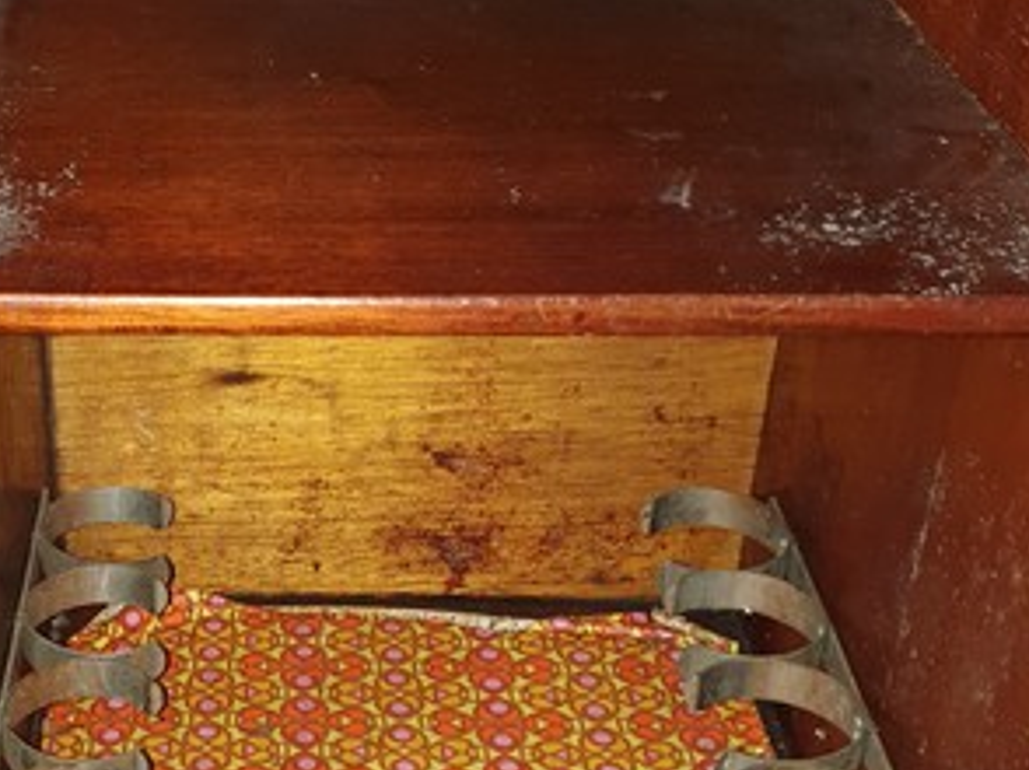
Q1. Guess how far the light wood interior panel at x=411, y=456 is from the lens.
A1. Around 1.61 m.

